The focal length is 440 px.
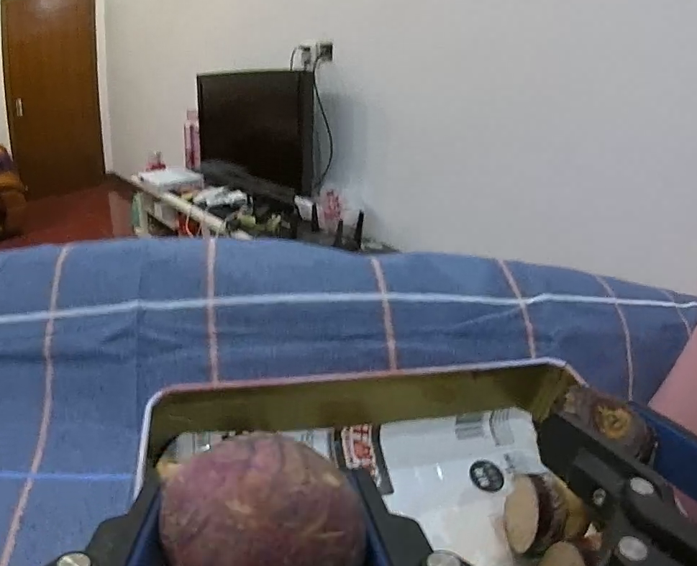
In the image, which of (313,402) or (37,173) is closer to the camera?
(313,402)

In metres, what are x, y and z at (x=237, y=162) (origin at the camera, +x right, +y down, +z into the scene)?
(-0.438, -0.513, 1.747)

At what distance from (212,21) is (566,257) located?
196.9 centimetres

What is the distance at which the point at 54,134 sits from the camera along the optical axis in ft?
10.813

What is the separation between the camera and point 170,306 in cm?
21.1

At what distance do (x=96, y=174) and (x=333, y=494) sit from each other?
4556 mm

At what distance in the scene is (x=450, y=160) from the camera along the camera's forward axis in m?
1.198

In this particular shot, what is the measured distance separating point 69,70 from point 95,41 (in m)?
0.385

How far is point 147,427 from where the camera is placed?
0.133 m

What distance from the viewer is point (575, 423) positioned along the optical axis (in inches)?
4.68

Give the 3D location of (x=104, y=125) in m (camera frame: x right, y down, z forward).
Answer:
(-2.230, -1.646, 3.624)

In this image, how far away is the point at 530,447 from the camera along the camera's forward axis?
8.35 inches

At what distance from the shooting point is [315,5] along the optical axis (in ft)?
4.640

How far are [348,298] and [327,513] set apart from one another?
161 millimetres

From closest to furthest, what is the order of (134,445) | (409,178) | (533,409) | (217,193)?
(134,445) < (533,409) < (409,178) < (217,193)

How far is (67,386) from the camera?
0.184 meters

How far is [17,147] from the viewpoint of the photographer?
3.062m

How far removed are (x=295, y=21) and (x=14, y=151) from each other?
3.163 m

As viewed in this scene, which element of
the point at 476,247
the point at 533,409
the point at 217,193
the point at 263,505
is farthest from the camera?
the point at 217,193

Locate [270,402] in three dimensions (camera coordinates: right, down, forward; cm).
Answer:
(-3.2, 4.9, 17.5)

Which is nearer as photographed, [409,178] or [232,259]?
[232,259]

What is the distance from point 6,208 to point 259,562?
3294 millimetres

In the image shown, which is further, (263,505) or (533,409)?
(533,409)
